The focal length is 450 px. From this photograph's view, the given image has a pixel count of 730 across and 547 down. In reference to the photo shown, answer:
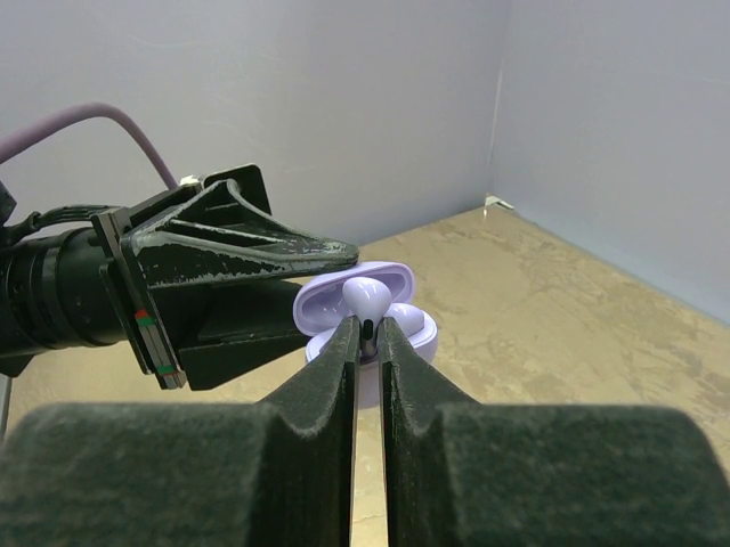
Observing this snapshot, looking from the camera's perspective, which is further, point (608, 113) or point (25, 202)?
point (608, 113)

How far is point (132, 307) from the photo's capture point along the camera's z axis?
0.584 ft

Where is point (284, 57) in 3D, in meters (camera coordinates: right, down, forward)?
(-0.106, -0.267, 0.534)

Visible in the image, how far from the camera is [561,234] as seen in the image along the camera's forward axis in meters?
0.69

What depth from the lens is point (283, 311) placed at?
18.6cm

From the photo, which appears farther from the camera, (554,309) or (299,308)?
(554,309)

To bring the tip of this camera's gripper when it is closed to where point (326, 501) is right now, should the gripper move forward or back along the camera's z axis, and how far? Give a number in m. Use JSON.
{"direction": "back", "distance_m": 0.086}

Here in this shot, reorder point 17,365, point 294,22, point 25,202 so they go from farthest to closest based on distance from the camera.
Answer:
1. point 294,22
2. point 25,202
3. point 17,365

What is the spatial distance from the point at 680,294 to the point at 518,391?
286mm

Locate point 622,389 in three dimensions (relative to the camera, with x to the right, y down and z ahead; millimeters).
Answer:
(243, 107, 432)

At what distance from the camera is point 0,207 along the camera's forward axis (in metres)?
0.19

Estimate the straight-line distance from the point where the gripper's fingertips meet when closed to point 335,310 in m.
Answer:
0.02

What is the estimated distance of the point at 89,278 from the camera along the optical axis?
196mm

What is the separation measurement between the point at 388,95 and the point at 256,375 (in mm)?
418

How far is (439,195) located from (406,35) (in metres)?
0.26

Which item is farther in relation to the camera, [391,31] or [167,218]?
[391,31]

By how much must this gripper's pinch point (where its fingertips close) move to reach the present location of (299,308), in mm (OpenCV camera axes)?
(-24, -6, 8)

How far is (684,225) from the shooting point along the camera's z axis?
532mm

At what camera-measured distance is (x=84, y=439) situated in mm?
34

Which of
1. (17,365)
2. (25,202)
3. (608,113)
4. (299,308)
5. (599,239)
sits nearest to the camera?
(299,308)

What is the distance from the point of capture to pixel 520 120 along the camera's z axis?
704 millimetres

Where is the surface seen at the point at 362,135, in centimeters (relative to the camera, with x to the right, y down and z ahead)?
(-1.5, -20.5, 63.6)

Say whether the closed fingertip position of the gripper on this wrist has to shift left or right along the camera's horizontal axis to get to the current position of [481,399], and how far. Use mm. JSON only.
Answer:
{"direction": "right", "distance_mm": 106}

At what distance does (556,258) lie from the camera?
62.6 centimetres

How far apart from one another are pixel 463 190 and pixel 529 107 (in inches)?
6.78

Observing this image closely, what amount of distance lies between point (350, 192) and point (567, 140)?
0.32 m

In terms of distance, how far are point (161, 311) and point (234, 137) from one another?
16.79 inches
